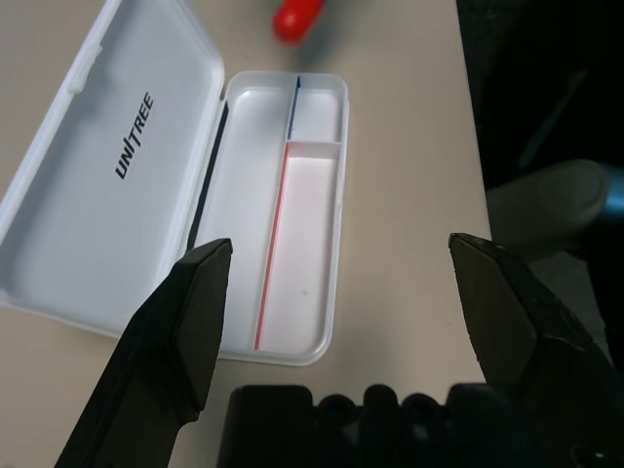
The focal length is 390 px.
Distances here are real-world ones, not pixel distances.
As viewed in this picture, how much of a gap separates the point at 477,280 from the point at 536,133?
90.9cm

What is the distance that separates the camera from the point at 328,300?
212 millimetres

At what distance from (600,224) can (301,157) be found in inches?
11.53

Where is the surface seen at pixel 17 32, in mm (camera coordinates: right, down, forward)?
(-236, -161, 308)

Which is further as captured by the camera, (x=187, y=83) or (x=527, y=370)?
(x=187, y=83)

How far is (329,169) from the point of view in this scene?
0.828ft

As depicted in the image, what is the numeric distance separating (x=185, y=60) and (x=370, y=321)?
19.4 cm

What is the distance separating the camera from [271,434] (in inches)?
2.36

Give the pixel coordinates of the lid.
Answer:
[111, 185]

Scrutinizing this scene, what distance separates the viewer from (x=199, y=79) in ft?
0.845

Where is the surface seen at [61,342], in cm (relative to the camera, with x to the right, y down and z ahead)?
(-13.0, 5.6, 19.9)

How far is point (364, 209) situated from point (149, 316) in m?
0.175

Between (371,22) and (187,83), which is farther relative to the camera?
(371,22)

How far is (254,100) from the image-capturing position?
10.87 inches

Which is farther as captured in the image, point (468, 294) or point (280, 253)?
point (280, 253)

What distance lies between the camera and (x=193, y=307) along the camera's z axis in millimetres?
93

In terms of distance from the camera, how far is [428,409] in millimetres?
64

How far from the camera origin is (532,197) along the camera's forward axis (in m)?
0.398
